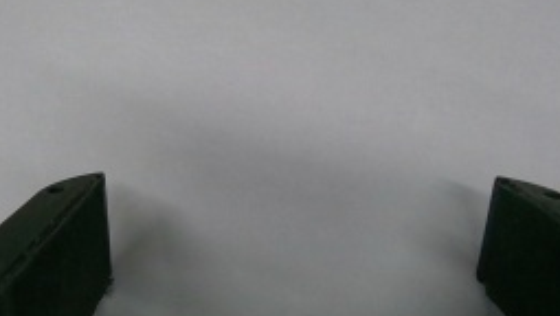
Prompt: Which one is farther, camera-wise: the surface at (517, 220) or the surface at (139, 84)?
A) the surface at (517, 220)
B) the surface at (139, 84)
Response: B

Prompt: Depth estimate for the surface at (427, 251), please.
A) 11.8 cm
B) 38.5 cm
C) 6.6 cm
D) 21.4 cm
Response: A

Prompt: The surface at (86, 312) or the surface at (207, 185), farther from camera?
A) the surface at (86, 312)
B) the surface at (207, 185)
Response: B

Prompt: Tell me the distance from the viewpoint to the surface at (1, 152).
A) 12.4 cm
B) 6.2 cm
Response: A

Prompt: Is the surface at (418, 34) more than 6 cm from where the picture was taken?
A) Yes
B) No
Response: A

